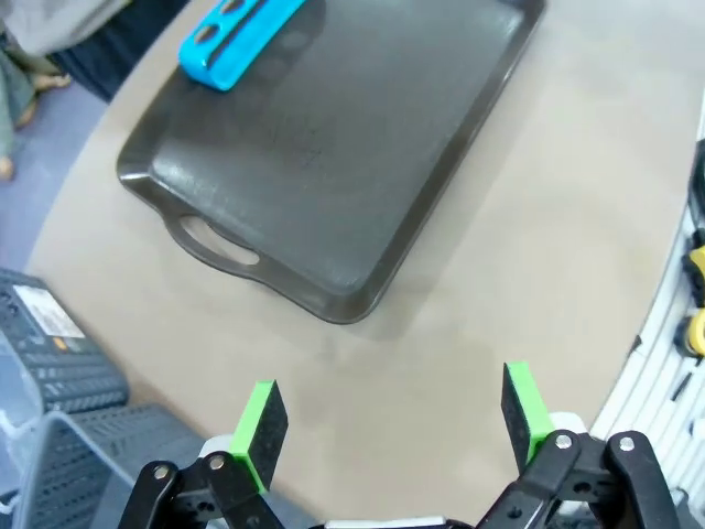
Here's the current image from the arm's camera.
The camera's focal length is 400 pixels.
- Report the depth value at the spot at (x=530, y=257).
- 0.311 m from the camera.
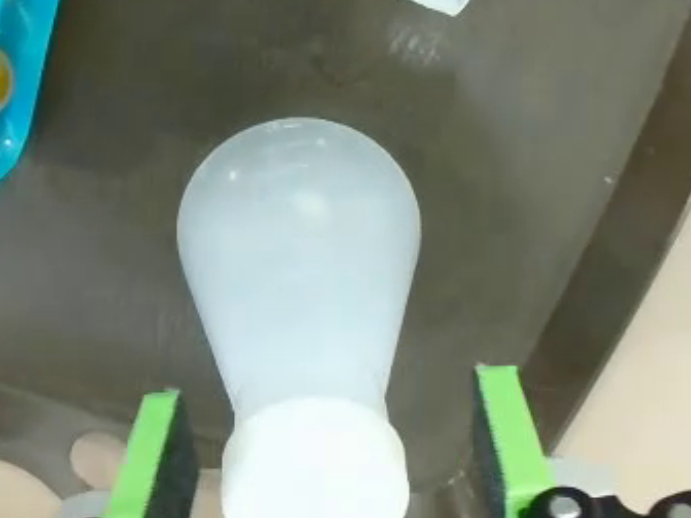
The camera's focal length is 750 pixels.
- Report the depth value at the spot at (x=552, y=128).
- 0.260 m from the camera.
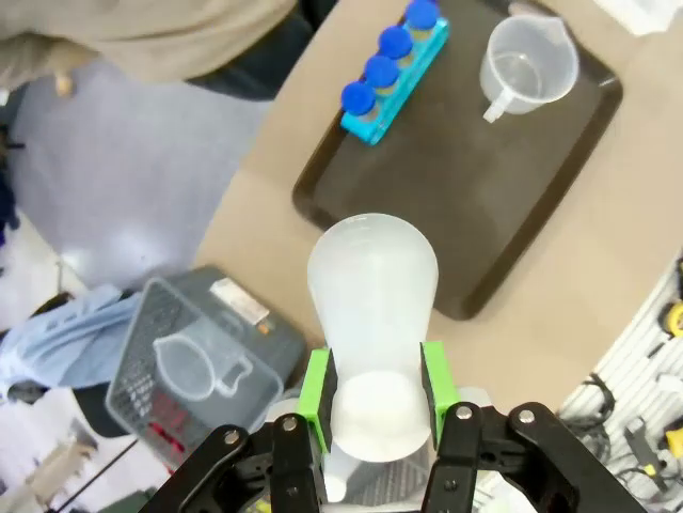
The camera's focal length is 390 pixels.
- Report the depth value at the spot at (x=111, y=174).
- 1.652 m from the camera.
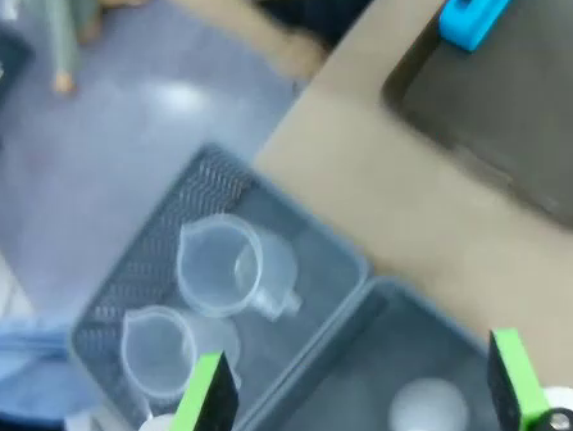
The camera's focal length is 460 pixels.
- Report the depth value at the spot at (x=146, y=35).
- 1.984 m from the camera.
